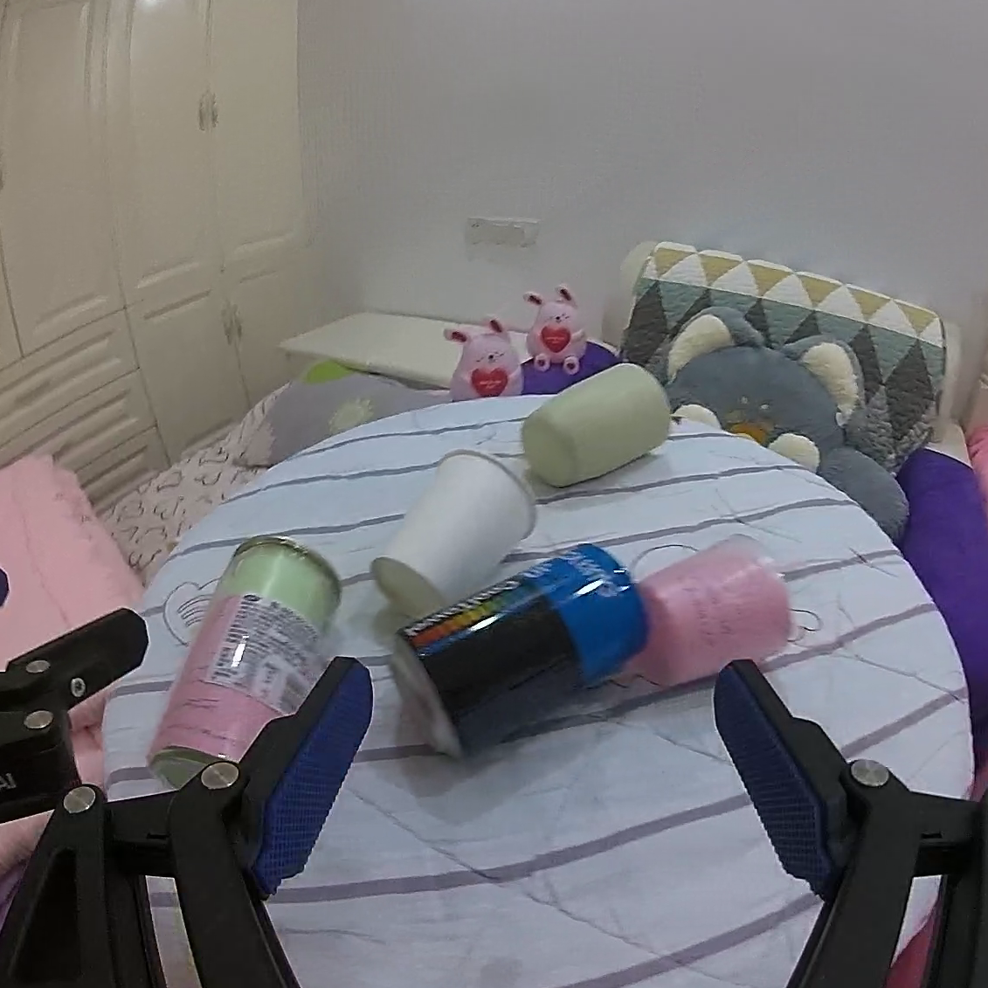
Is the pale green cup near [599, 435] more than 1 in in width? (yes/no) yes
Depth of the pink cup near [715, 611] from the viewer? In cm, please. Estimated at 24.1 cm.
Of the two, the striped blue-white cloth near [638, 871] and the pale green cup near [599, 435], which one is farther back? I'd go with the pale green cup.
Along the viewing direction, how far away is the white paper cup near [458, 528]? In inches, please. About 11.4 in from the camera.
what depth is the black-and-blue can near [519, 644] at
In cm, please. It's about 22.1 cm away.
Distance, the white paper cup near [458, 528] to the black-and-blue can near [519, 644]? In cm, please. Just about 9.2 cm.
